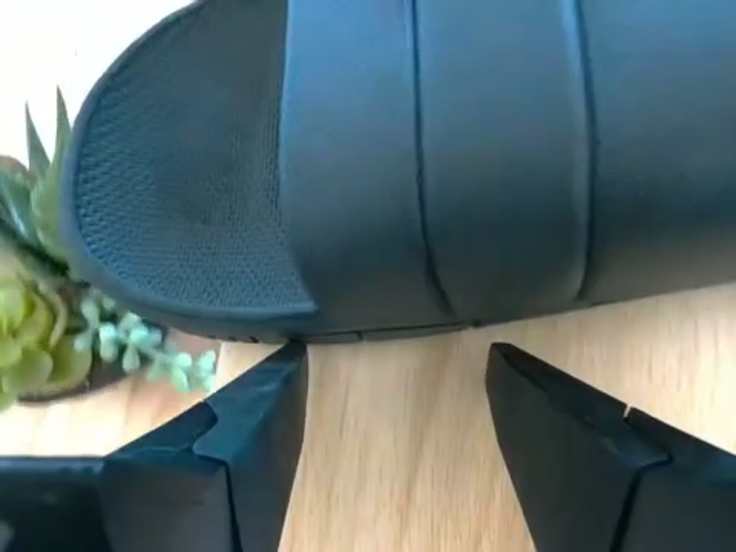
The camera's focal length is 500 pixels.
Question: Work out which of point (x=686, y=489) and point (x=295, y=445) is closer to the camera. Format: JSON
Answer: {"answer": "point (x=686, y=489)"}

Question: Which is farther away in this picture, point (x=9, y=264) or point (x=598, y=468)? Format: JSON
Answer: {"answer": "point (x=9, y=264)"}

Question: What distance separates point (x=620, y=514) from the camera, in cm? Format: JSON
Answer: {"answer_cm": 6.3}

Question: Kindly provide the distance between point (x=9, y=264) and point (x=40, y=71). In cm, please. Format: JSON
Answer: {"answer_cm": 20.7}

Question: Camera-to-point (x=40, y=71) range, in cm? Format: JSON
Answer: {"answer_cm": 34.1}

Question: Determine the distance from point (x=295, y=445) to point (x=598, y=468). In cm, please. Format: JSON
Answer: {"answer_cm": 5.0}

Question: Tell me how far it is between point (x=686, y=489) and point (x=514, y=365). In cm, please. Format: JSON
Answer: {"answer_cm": 4.1}

